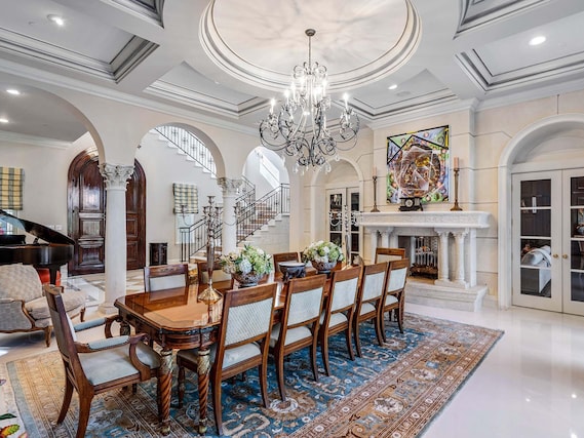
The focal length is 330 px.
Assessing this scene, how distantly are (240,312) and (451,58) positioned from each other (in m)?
3.51

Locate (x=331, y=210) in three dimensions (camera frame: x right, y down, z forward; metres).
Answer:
(0.89, -0.18, 7.34)

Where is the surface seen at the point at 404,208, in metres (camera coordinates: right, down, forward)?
(1.95, -0.18, 5.55)

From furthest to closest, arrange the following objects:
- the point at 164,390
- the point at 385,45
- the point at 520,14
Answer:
the point at 385,45
the point at 520,14
the point at 164,390

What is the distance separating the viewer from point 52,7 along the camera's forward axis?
3.10 m

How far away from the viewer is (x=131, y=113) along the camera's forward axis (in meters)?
4.84

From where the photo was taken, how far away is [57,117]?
5958 mm

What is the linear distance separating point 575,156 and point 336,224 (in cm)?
417

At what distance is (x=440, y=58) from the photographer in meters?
3.59

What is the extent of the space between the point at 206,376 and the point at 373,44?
3.79m

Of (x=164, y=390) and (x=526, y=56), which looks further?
(x=526, y=56)

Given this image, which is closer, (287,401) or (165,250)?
(287,401)

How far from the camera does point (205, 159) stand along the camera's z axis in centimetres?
1026

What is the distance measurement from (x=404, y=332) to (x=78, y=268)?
7.63m

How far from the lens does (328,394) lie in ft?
8.34

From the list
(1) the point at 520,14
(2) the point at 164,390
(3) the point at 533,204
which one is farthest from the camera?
(3) the point at 533,204

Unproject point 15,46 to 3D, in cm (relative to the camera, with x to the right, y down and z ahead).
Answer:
(-292, -183, 357)

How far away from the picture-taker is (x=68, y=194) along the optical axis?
25.7 ft

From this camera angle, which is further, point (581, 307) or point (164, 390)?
point (581, 307)

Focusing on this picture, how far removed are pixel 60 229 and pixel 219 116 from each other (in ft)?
16.3

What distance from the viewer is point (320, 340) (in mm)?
2955

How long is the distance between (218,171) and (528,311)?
5577 millimetres

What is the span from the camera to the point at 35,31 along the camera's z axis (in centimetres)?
348
